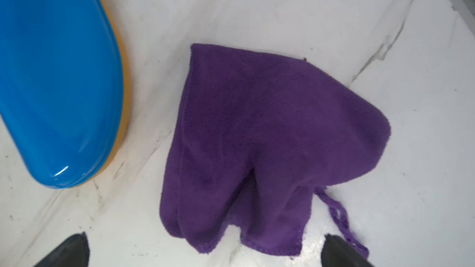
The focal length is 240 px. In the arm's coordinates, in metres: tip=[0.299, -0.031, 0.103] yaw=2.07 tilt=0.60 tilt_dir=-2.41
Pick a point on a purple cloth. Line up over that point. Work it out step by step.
Purple cloth: at (278, 134)
Where the gripper would land: (229, 209)
Error right in the image ≈ 0.029 m
Error up in the image ≈ 0.043 m
Image right, in the arm's axes = (cos(yaw), sin(yaw)) = (cos(2.07), sin(2.07)) = (-0.479, 0.878)
Image up, in the arm's axes = (-sin(yaw), cos(yaw)) = (-0.878, -0.479)
Move = error right × image right + error up × image up = 0.029 × (-0.479, 0.878) + 0.043 × (-0.878, -0.479) = (-0.052, 0.005) m
Goal = tip + move = (0.299, -0.031) + (-0.052, 0.005) = (0.247, -0.026) m
Distance to move = √((-0.052)² + 0.005²) = 0.052 m
Lined up before moving (within 0.02 m)? 0.052 ≥ 0.02, so no
